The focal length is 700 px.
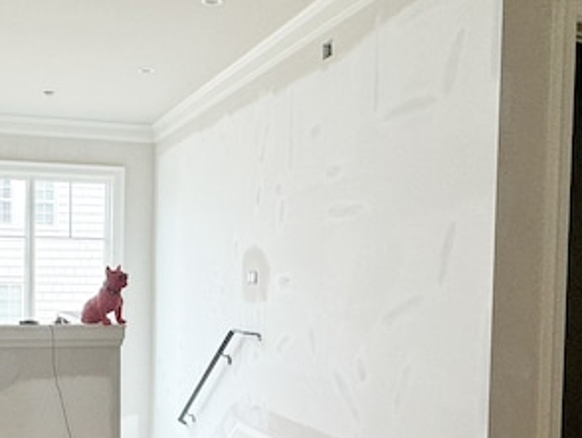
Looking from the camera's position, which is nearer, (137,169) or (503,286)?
(503,286)

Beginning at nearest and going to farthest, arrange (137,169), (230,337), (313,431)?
(313,431) < (230,337) < (137,169)

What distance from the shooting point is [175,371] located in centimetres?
687

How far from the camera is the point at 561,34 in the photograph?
3269mm

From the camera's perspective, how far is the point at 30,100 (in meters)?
6.52

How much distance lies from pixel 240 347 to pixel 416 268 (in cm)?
225

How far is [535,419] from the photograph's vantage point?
3.14 meters

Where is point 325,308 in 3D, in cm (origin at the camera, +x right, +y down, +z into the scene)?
(19, 53, 424)

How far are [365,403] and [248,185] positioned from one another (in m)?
2.14

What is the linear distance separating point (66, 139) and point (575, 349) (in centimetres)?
528

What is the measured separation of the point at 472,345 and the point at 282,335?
181 centimetres

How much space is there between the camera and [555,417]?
316 cm

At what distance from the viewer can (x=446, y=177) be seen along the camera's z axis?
3373 millimetres

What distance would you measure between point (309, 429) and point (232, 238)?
187 cm

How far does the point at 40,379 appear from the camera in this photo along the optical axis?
335 centimetres

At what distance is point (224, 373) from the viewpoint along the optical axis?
222 inches

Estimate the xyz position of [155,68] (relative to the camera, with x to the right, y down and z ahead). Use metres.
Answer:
(-1.08, -1.18, 5.61)

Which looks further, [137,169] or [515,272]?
[137,169]

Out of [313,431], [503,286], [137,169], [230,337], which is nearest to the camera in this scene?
[503,286]

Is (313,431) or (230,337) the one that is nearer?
(313,431)

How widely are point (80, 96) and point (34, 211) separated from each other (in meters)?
1.64

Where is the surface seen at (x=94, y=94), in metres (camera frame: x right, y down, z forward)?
(-1.79, -1.13, 6.34)

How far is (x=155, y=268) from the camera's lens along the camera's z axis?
25.2ft
